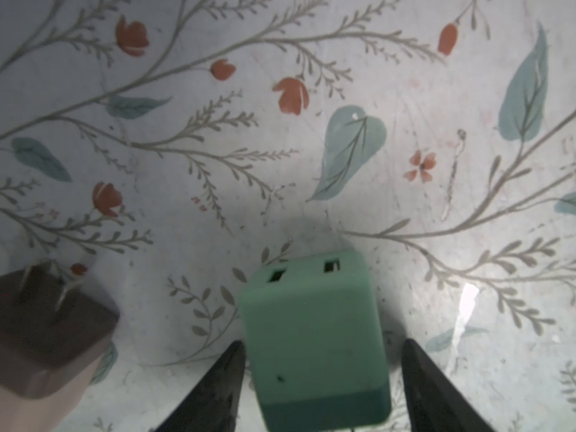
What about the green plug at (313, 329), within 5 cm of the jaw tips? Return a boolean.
True
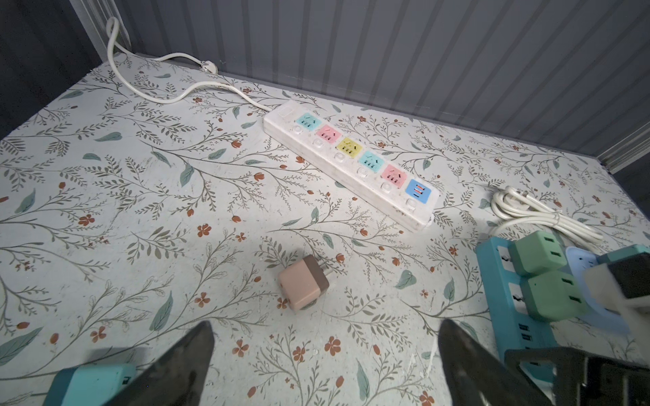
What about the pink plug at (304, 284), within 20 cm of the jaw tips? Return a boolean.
True
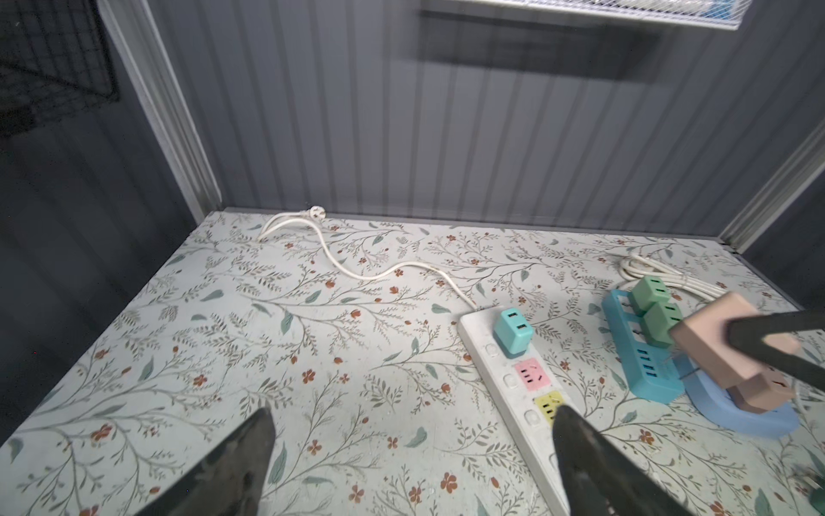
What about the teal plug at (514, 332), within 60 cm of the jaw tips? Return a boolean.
True
